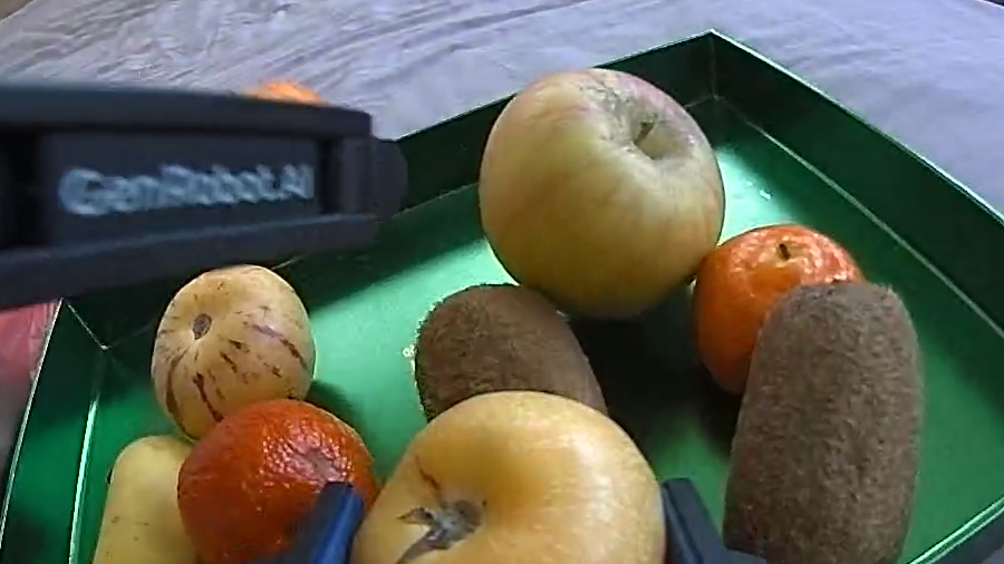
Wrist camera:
With y growing downward, would a filter keeping objects whose y is smaller than the y of the orange seen at <745, 279> keep the apple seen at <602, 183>? Yes.
Zoomed in at the top of this image and scrolling down, which of the apple or the orange seen at <745, 279> comes into view first? The apple.
